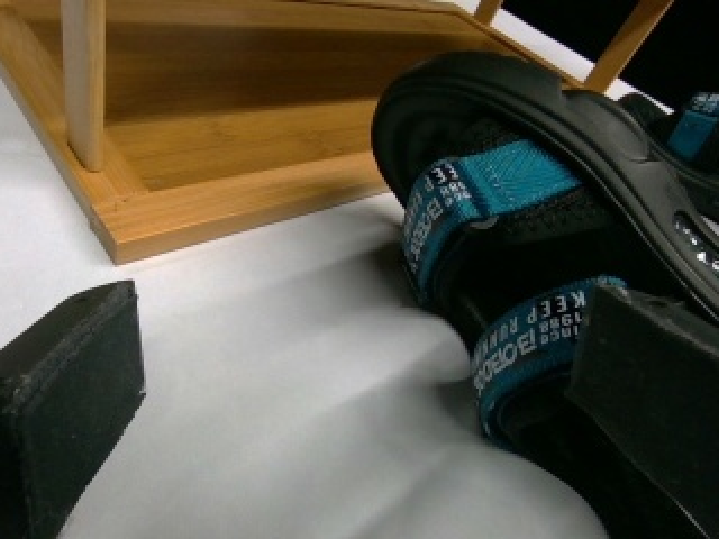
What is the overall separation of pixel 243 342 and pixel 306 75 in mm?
196

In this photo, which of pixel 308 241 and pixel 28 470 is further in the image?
pixel 308 241

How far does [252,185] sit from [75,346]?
0.127 metres

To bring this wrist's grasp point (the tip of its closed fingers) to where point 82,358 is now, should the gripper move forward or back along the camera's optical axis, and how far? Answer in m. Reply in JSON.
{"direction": "back", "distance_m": 0.045}

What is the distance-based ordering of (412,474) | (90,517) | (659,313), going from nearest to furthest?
(659,313)
(90,517)
(412,474)

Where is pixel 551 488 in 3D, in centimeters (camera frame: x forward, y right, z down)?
(15.3, 5.8, 6.7)

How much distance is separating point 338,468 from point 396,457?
19 millimetres

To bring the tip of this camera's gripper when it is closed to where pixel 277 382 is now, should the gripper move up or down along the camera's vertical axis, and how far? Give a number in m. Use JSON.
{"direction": "down", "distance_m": 0.026}

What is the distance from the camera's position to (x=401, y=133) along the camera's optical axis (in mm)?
175

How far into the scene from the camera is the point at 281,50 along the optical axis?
11.76 inches

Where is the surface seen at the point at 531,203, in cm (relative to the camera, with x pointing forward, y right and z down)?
(14.0, 4.7, -1.8)

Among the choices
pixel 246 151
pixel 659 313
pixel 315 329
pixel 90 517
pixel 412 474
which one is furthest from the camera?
pixel 246 151

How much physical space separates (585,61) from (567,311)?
22.44 inches

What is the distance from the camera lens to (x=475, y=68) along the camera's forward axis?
0.153 metres

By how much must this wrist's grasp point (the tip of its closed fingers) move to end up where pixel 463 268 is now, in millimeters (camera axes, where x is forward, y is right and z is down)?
(41, 33, -8)

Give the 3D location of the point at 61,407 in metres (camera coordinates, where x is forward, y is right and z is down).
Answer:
(0.064, -0.042, 0.019)

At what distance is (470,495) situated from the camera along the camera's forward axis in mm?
141

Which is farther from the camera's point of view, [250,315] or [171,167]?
[171,167]

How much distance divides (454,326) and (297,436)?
78 millimetres

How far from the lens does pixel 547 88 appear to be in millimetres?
148

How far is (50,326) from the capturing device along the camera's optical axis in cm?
7.1

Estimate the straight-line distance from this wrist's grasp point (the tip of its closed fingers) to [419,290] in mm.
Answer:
66

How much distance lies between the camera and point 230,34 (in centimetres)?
29.0

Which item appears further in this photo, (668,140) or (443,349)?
(668,140)

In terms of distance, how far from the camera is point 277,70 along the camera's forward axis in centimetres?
27.7

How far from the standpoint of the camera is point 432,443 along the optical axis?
0.148 meters

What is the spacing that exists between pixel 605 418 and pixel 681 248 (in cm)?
7.6
